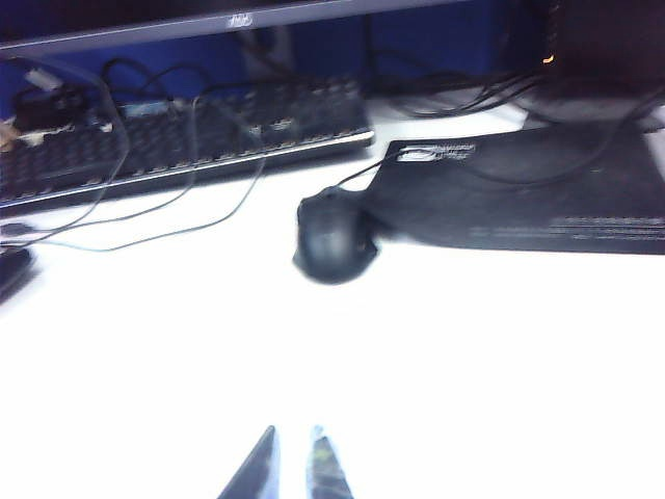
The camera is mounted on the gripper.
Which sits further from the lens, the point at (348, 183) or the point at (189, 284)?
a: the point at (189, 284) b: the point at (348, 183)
b
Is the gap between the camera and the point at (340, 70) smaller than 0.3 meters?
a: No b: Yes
a
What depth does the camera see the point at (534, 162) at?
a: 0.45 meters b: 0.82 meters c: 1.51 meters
a
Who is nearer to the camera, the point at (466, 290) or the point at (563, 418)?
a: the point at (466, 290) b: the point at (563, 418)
b
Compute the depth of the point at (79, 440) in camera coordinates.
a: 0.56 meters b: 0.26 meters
b
